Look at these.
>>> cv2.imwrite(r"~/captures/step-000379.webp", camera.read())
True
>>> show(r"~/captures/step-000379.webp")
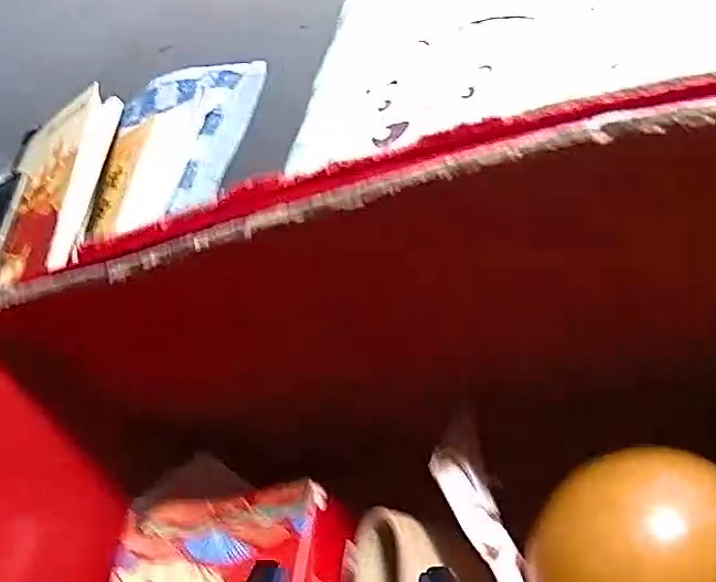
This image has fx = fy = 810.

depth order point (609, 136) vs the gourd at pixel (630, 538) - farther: The gourd at pixel (630, 538).
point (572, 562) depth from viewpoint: 0.177 meters.
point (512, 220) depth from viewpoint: 0.164 meters.
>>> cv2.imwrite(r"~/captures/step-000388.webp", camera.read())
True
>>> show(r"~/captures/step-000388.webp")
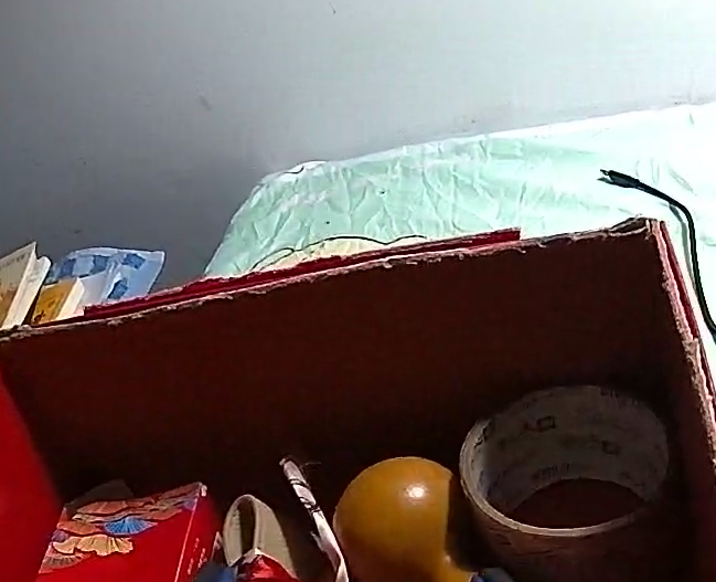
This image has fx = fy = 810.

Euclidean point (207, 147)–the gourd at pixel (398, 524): 0.508 meters.
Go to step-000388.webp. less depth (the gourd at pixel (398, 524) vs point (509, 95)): The gourd at pixel (398, 524).
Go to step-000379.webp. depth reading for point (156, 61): 0.667 meters.
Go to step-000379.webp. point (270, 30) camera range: 0.623 meters.
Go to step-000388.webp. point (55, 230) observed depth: 0.817 meters.
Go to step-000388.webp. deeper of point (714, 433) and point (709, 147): Point (709, 147).
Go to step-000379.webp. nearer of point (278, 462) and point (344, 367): Point (344, 367).
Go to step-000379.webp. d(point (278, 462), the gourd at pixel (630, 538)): 0.144 meters.
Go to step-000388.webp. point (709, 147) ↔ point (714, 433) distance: 0.433 meters.
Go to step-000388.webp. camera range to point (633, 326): 0.313 meters.
